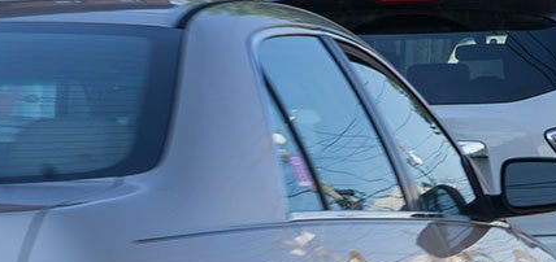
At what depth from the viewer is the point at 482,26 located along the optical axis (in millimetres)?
6669

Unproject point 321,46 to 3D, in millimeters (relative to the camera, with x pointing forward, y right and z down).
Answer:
(3861, 102, -200)

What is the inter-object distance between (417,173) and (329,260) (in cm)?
113

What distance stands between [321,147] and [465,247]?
29.8 inches

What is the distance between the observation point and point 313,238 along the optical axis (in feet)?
9.90

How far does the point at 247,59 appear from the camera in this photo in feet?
10.4

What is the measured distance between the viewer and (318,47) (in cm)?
383

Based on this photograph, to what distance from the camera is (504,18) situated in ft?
21.9

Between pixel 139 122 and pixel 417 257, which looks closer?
pixel 139 122

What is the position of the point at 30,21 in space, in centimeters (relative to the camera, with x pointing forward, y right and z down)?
(336, -50, -22)

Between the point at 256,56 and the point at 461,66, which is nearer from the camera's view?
the point at 256,56

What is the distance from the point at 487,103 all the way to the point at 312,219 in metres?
3.48

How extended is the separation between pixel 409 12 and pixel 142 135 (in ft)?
13.0

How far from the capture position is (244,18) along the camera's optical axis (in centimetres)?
342

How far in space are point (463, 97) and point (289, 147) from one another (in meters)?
3.39

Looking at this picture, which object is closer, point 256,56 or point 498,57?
point 256,56

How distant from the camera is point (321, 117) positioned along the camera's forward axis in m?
3.57

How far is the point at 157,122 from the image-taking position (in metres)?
2.88

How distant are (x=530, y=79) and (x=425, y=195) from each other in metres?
2.57

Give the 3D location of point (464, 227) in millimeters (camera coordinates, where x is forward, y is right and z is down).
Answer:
(4206, 478, 248)

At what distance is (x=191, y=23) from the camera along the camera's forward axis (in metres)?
3.26

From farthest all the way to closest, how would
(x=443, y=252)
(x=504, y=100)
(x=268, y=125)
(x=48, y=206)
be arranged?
(x=504, y=100) > (x=443, y=252) > (x=268, y=125) > (x=48, y=206)

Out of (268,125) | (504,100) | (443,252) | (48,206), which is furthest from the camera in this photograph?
(504,100)
